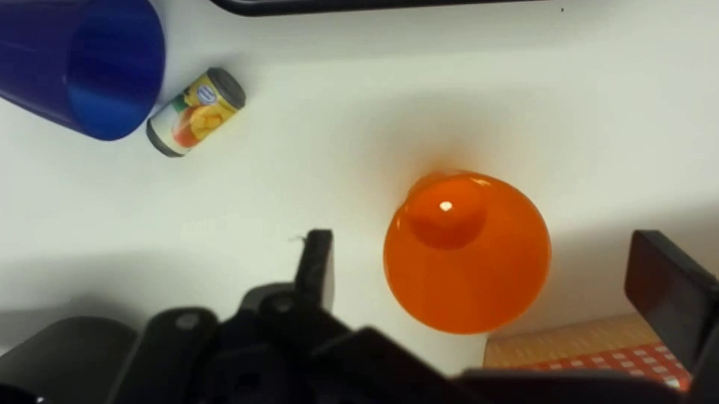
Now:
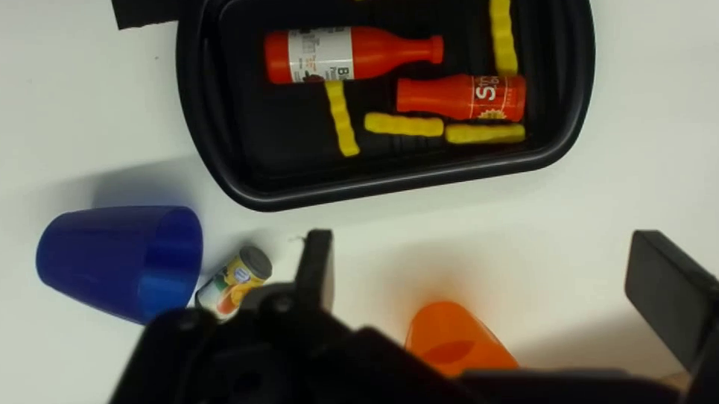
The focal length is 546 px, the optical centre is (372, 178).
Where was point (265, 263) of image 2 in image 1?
[238, 90]
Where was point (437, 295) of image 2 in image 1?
[444, 160]
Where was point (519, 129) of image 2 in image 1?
out of view
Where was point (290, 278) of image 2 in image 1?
[267, 119]
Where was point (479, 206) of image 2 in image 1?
[507, 51]
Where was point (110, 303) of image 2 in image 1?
[33, 87]
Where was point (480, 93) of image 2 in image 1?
out of view
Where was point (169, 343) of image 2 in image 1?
on the gripper
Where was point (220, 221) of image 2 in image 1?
[190, 36]
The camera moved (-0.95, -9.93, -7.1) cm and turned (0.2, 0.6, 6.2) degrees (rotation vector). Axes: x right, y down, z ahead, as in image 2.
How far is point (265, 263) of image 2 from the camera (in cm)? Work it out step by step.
Match in image 1: (238, 90)
Lens distortion: small
With the camera's turn undone = (238, 90) rotated by (-0.2, -0.6, -6.2) degrees = (223, 107)
Disparity in y = 107 − 263 = -156 px
Pixels from centre = 107 − 178 = -71 px
Depth = (focal length × move down − pixels from centre × move ahead) / disparity = (546 × (-9.93) − (-71) × (-7.1)) / (-156) = (-5421.78 − 504.1) / (-156) = -5925.88 / (-156) = 38.0 cm
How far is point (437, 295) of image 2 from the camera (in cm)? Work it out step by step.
Match in image 1: (444, 160)
Lens distortion: small
With the camera's turn undone = (444, 160) rotated by (-0.2, -0.6, -6.2) degrees = (436, 155)
Disparity in y = 155 − 295 = -140 px
Pixels from centre = 155 − 178 = -23 px
Depth = (focal length × move down − pixels from centre × move ahead) / disparity = (546 × (-9.93) − (-23) × (-7.1)) / (-140) = (-5421.78 − 163.3) / (-140) = -5585.08 / (-140) = 39.9 cm
